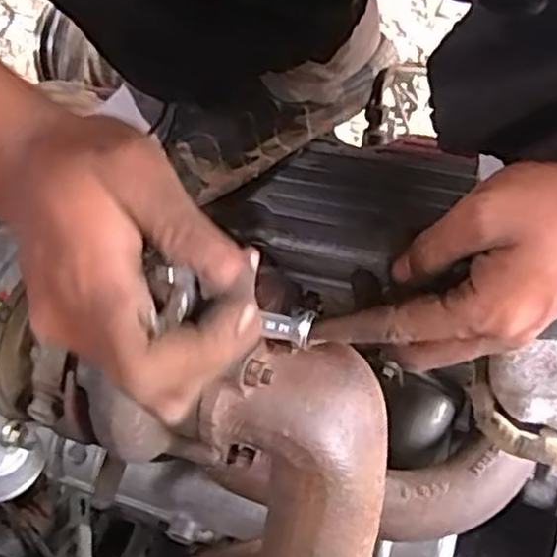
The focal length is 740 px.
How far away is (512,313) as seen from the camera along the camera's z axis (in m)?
0.315

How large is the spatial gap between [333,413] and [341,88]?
0.258 m

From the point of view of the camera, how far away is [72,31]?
768 millimetres

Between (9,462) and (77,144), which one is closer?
(77,144)

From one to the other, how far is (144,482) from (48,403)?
0.620 feet

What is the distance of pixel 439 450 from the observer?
50.3cm

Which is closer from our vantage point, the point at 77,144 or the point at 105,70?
the point at 77,144

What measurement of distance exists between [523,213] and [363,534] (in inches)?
7.38

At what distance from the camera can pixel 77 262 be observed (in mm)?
244

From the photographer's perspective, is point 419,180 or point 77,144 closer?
point 77,144

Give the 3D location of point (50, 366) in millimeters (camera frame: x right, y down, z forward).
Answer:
(-120, 47, 389)

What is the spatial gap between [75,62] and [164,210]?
1.941 feet

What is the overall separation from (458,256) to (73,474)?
0.376 meters

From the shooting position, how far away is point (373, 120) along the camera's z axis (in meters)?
0.555

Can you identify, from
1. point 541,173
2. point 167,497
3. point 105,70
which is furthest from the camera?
point 105,70

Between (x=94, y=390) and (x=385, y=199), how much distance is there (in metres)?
0.243

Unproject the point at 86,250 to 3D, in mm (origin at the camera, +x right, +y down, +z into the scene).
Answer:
(-64, -9, 245)

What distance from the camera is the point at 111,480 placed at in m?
0.509

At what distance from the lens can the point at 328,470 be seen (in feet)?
1.193

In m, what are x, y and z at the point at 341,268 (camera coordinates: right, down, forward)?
(0.045, -0.007, 0.523)

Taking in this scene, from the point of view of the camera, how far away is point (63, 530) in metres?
0.750

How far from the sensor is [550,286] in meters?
0.313

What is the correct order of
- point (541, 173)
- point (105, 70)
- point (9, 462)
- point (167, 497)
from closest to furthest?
point (541, 173) → point (9, 462) → point (167, 497) → point (105, 70)
